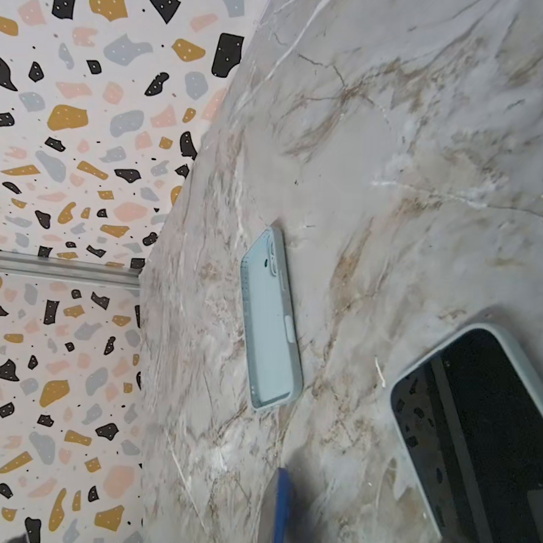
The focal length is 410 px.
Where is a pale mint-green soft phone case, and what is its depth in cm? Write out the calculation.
Position in the image: (270, 335)
Opposite edges: (262, 233), (277, 405)
Apparent size = √((277 − 262)² + (405 − 233)²) = 173 px
Real size ≈ 15.2 cm
Depth = focal length × real size ÷ apparent size = 410 × 15.2 ÷ 173 = 36.0 cm
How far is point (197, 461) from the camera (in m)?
0.513
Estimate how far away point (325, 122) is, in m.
0.324
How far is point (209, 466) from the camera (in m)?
0.478
